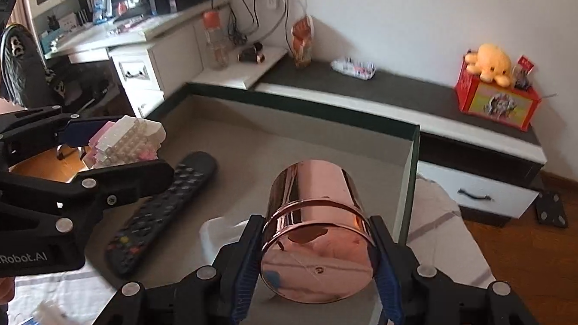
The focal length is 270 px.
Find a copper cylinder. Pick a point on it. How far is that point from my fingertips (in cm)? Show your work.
Where the fingertips would meet: pixel (316, 229), depth ≈ 12.9 cm
Copper cylinder: pixel (320, 254), depth ≈ 8.9 cm
Ahead = object depth - fingertip depth = 8.9 - 12.9 = -4.0 cm
Right of the fingertips ≈ 0.1 cm
Down from the fingertips ≈ -0.2 cm
Straight-line distance = sqrt(ahead^2 + right^2 + down^2) = sqrt((-4.0)^2 + 0.1^2 + (-0.2)^2) = 4.0 cm
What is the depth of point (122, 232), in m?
0.19
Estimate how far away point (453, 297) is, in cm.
6.2
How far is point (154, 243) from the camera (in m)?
0.20
